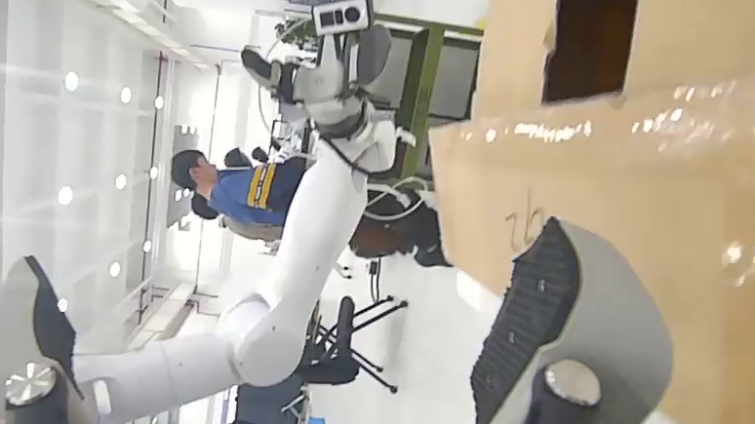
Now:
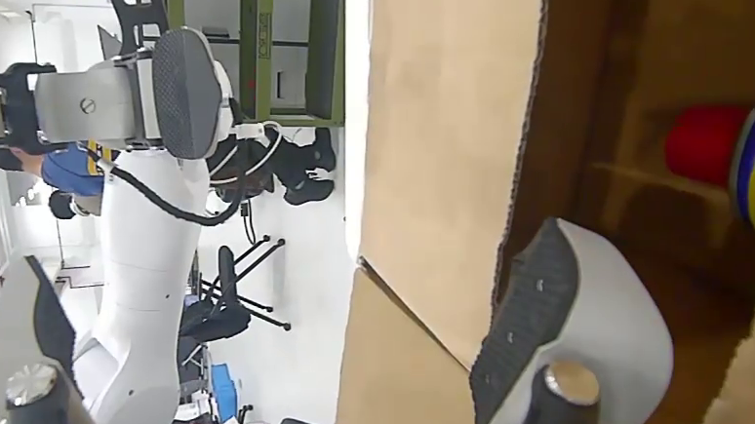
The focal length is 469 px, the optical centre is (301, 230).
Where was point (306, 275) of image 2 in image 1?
[424, 339]
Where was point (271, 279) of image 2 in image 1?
[387, 339]
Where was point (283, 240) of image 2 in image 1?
[405, 302]
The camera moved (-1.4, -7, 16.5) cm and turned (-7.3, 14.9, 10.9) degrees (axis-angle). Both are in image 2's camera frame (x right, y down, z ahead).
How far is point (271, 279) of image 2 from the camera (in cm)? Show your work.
Same point in image 1: (387, 339)
Lens distortion: small
With the camera's turn undone = (387, 339) rotated by (7.3, -14.9, -10.9) degrees = (277, 270)
Shift in y = 270 - 279 = -9 px, too small to triangulate
Depth ≈ 344.3 cm
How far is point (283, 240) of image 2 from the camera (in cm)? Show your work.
Same point in image 1: (405, 302)
Lens distortion: small
With the camera's turn undone = (405, 302) rotated by (7.3, -14.9, -10.9) degrees = (287, 232)
Shift in y = 232 - 240 = -8 px, too small to triangulate
Depth ≈ 317.7 cm
